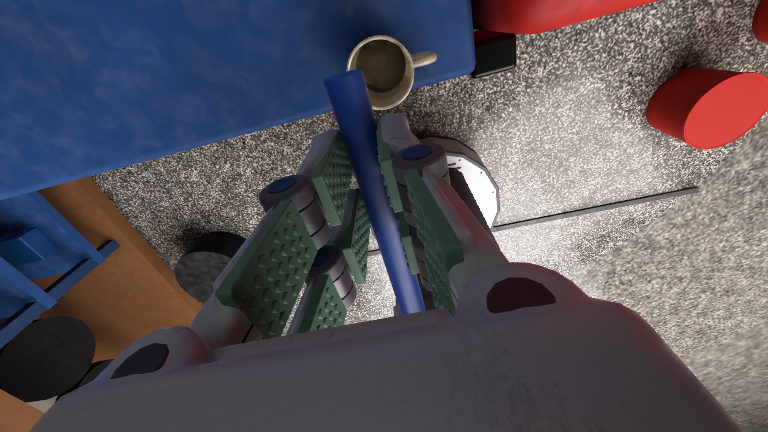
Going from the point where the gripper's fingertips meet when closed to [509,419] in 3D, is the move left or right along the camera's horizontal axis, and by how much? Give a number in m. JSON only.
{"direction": "right", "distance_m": 0.016}

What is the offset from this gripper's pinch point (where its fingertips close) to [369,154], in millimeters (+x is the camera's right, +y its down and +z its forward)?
(-1, -16, -2)

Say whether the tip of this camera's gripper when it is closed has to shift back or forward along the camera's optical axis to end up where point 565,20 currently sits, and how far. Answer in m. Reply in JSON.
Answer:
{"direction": "forward", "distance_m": 0.248}

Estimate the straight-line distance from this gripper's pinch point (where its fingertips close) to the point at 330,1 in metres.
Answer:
0.431

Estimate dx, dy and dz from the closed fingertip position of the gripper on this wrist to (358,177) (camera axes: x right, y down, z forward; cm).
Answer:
(-0.7, -0.7, 0.6)

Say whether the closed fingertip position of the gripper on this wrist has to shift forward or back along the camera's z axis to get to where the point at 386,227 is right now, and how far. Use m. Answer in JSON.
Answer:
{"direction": "forward", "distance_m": 0.018}

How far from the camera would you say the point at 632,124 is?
4.502 ft

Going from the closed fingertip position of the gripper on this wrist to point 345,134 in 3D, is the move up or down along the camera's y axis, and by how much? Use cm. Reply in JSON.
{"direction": "up", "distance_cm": 2.3}

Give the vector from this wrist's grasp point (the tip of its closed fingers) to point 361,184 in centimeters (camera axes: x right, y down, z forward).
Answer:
(-0.5, -0.4, 0.7)

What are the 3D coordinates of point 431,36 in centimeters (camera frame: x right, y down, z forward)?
(7.2, -27.3, 45.5)

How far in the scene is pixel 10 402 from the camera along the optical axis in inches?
42.71

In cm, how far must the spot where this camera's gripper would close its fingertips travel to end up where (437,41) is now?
42.7

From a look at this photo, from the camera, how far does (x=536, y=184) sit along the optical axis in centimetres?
154.2

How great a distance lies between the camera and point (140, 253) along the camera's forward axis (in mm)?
1686

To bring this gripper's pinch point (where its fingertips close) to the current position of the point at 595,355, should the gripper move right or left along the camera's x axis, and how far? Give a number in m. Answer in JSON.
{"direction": "right", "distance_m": 0.026}

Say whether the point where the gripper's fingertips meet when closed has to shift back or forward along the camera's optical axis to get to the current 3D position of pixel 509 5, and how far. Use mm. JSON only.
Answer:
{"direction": "forward", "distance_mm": 248}

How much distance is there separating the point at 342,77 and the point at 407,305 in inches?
5.04

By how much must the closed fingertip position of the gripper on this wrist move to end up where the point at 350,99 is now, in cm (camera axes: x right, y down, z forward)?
(-0.8, -3.4, -1.5)
